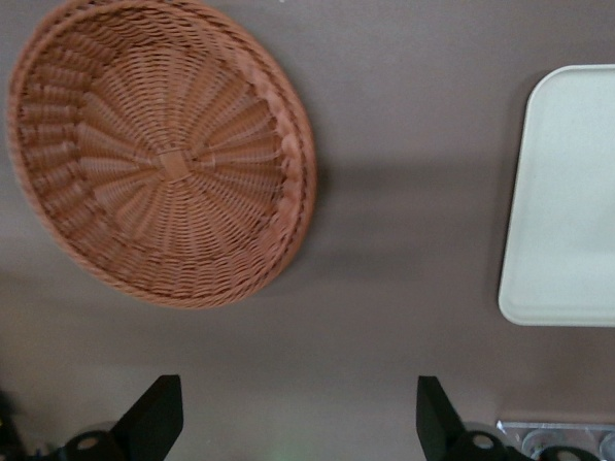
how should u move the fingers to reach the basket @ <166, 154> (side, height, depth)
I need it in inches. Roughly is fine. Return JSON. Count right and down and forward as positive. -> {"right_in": -6, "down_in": -4, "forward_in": 10}
